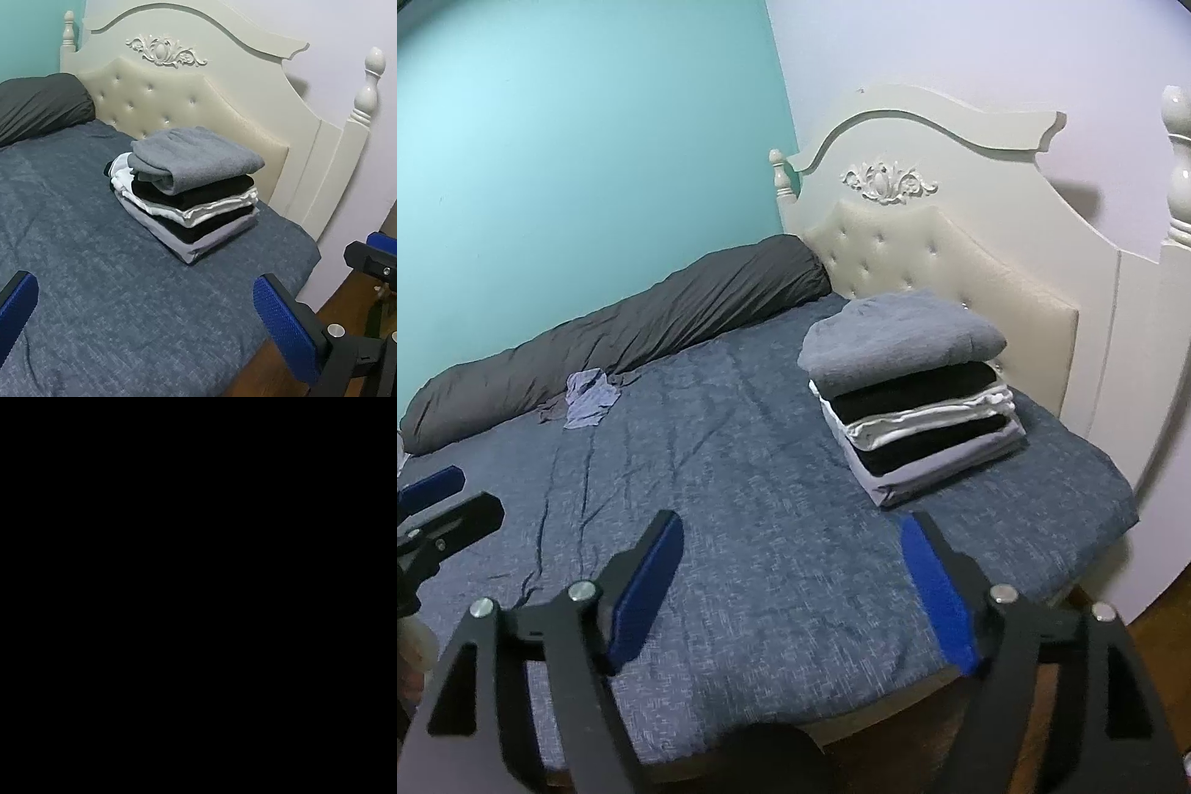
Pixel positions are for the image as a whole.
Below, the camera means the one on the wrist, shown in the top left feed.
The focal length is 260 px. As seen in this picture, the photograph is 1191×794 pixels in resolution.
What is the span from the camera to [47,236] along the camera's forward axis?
56.4 cm

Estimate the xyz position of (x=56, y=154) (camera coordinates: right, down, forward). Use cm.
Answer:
(-52.4, -16.8, 87.8)

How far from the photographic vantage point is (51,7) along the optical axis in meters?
0.93

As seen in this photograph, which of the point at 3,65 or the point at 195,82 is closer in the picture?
the point at 195,82

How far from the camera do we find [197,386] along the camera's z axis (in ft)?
1.12

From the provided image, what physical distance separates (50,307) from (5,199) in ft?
1.33

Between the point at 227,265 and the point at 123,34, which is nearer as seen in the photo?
the point at 227,265

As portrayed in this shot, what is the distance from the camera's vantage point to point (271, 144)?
73.5cm

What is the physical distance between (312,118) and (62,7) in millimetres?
1290

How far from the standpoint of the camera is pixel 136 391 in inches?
12.54

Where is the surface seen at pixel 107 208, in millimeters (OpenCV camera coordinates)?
(-249, 27, 699)

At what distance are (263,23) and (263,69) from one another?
0.641 ft

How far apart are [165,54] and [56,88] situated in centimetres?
52.6

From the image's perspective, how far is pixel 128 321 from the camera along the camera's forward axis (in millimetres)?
433

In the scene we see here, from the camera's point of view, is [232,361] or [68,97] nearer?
[232,361]

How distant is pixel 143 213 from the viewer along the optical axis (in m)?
0.64

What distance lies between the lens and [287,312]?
0.301ft

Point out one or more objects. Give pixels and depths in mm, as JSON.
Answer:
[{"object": "bed", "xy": [59, 246], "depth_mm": 549}]
